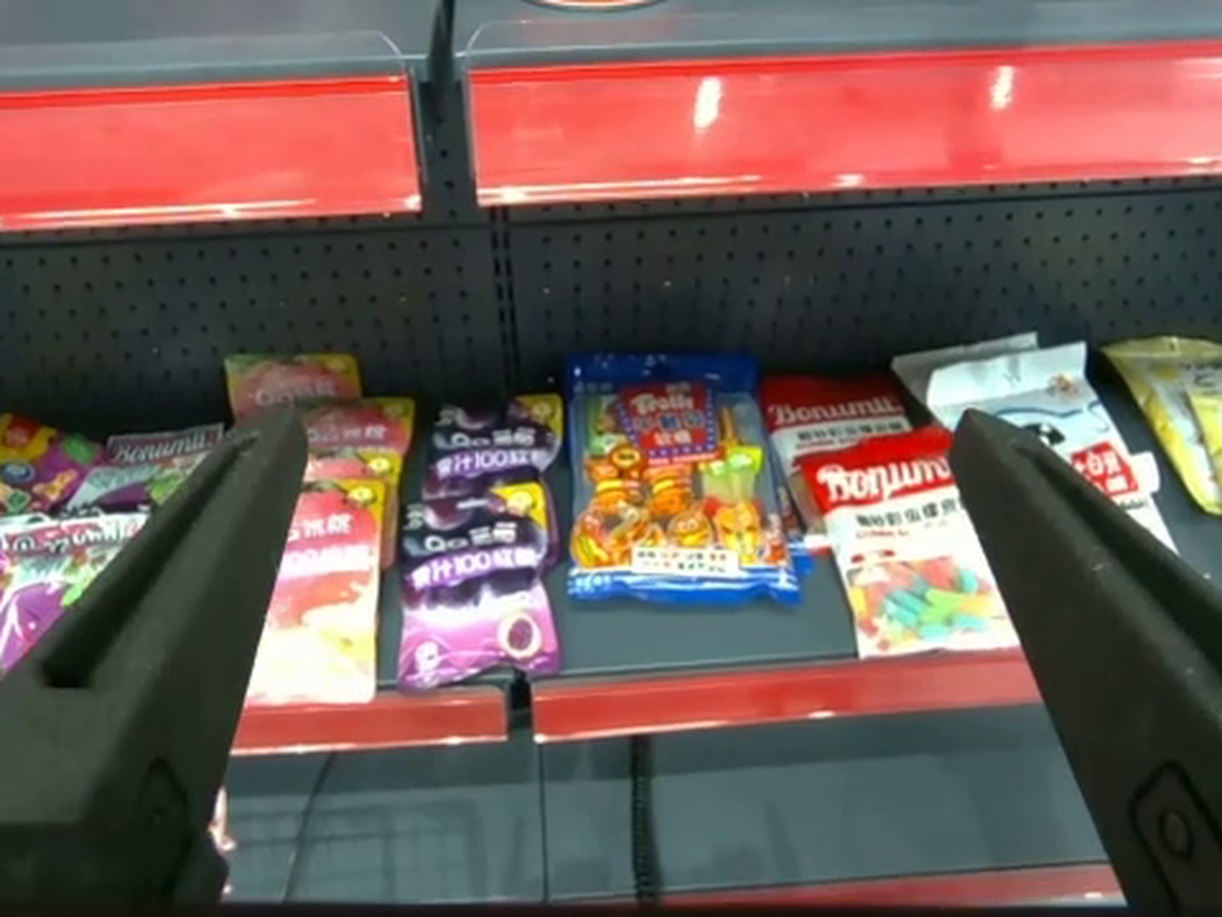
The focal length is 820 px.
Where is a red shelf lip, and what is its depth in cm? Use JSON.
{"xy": [892, 118], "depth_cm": 24.8}
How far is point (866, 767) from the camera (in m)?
0.915
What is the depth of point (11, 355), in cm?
66.2
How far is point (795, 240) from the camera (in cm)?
64.3
